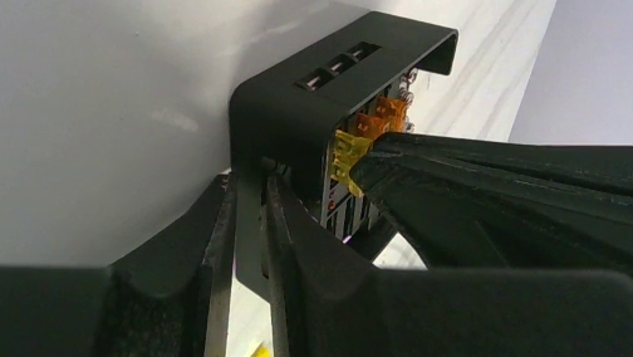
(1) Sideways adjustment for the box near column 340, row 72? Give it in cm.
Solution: Estimate: 3.5 cm right.
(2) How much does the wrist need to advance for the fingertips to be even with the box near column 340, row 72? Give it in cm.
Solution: About 2.8 cm.
